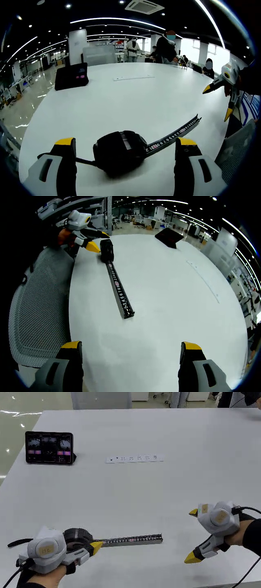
depth separation the blade near column 120, row 294 to the case near column 107, row 249	5.7 cm
front-most of pixel column 158, row 300, pixel column 187, row 240	pixel column 158, row 300
camera proximity pixel column 133, row 311 vs pixel column 152, row 234	pixel column 133, row 311
front-most of pixel column 93, row 323, pixel column 152, row 269	pixel column 93, row 323
distance between the case near column 107, row 249 and the blade near column 120, row 294	19.3 cm
estimated depth of pixel column 192, row 289	27.3 cm
